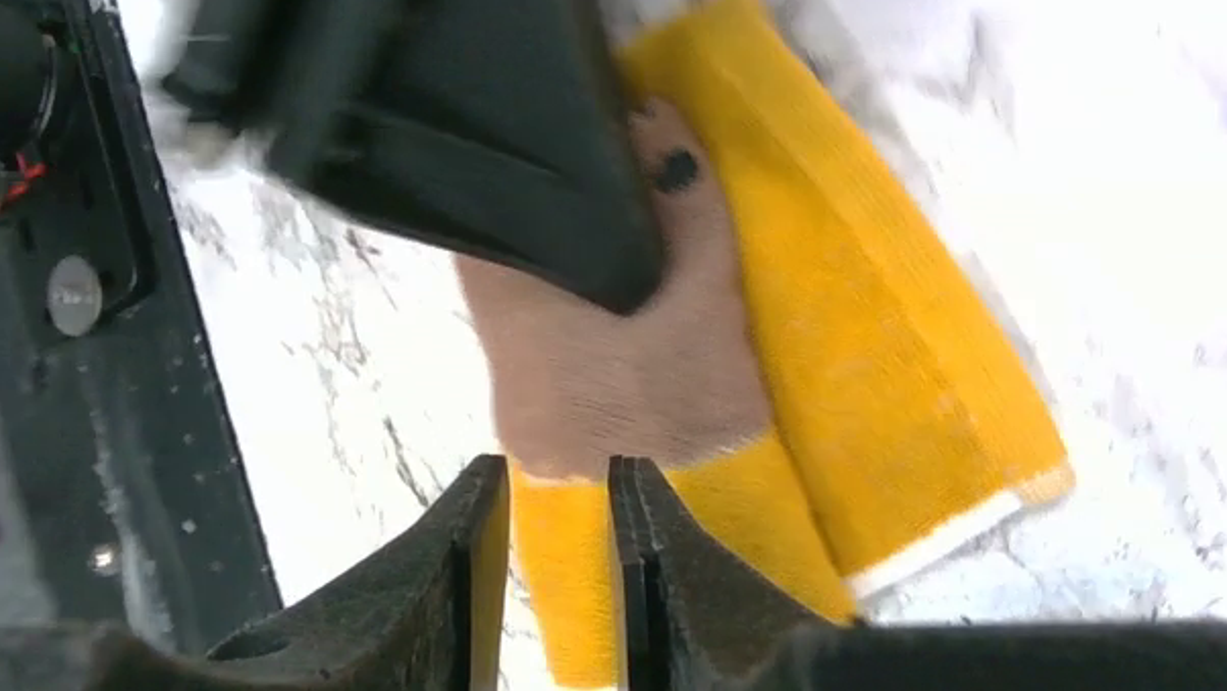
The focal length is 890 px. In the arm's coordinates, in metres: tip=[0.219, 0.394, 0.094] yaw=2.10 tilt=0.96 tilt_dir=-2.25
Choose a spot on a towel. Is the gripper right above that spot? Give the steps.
Towel: at (814, 382)
Where the gripper would land: (704, 437)
Gap right in the picture ~ 0.025 m
Gap up in the picture ~ 0.013 m
Picture right, in the arm's axes = (cos(yaw), sin(yaw)) = (cos(2.10), sin(2.10)) = (-0.505, 0.863)
Picture up, in the arm's axes = (-sin(yaw), cos(yaw)) = (-0.863, -0.505)
Move = gap right * picture right + gap up * picture up = 0.025 * (-0.505, 0.863) + 0.013 * (-0.863, -0.505) = (-0.024, 0.015) m
New position = tip + move = (0.219, 0.394) + (-0.024, 0.015) = (0.195, 0.409) m
Distance to move = sqrt((-0.024)**2 + 0.015**2) = 0.028 m
Lined up (within 0.02 m)? 0.028 >= 0.02, so no
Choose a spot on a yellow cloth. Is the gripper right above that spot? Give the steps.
Yellow cloth: at (916, 433)
Where the gripper would land: (704, 437)
Gap right in the picture ~ 0.048 m
Gap up in the picture ~ 0.002 m
Picture right, in the arm's axes = (cos(yaw), sin(yaw)) = (cos(2.10), sin(2.10)) = (-0.505, 0.863)
Picture up, in the arm's axes = (-sin(yaw), cos(yaw)) = (-0.863, -0.505)
Move = gap right * picture right + gap up * picture up = 0.048 * (-0.505, 0.863) + 0.002 * (-0.863, -0.505) = (-0.026, 0.040) m
New position = tip + move = (0.219, 0.394) + (-0.026, 0.040) = (0.193, 0.434) m
Distance to move = sqrt((-0.026)**2 + 0.040**2) = 0.048 m
Lined up (within 0.02 m)? 0.048 >= 0.02, so no
